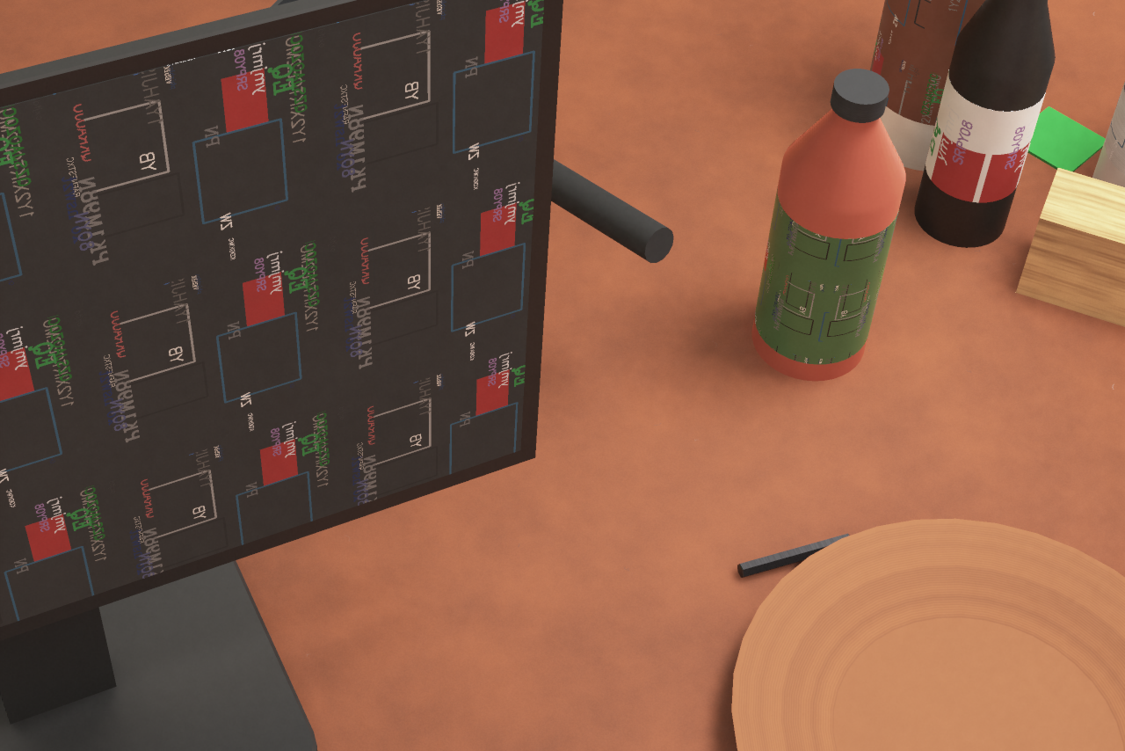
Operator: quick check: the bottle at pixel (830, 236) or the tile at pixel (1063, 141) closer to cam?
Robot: The bottle
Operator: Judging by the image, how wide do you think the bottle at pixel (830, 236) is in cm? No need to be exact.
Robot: Around 7cm
